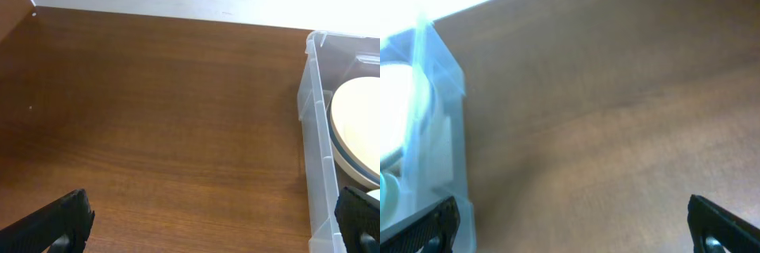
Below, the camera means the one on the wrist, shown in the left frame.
1. How far should I advance the hand so its fingertips are level with the grey bowl at 358,171 (mm)? Leave out the unit.
215
2. am i left of the grey bowl at 358,171
True or false?
True
